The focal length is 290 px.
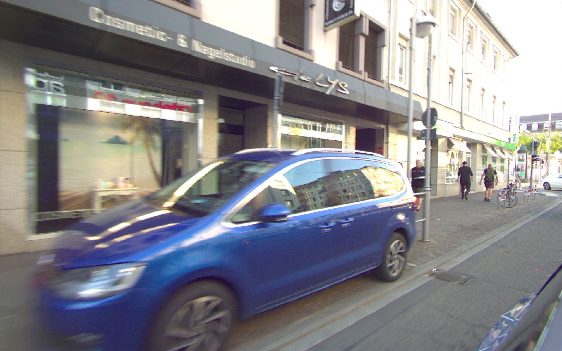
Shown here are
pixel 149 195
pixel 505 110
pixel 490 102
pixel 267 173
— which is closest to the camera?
pixel 267 173

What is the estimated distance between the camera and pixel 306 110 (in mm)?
8630

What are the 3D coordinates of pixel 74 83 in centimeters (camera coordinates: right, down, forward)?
(-373, -157, 534)

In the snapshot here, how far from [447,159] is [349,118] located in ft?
29.7

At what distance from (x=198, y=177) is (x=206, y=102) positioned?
337cm

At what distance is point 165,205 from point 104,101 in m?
3.48

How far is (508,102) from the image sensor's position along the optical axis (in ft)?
79.3

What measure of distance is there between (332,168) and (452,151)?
17548 mm

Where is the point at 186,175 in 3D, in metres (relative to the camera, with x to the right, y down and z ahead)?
(-1.14, 0.04, 3.64)

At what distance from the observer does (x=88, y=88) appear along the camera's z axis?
5406 millimetres

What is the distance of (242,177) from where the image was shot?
2.70m

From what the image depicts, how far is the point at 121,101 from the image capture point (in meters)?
5.92

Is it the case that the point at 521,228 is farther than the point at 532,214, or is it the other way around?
the point at 532,214

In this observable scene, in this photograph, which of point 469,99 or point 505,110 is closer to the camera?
point 469,99

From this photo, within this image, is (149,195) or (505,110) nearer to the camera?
(149,195)

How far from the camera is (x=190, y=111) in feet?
22.6

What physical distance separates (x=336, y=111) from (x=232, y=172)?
695 centimetres

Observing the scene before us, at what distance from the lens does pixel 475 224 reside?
26.1ft

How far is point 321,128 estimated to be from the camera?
34.7 feet

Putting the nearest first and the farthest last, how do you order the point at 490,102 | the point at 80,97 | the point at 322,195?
the point at 322,195 → the point at 80,97 → the point at 490,102

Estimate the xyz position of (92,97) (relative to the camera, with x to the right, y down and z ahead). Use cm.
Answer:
(-352, -137, 553)

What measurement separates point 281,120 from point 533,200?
1435 centimetres

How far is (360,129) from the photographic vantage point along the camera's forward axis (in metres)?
12.4
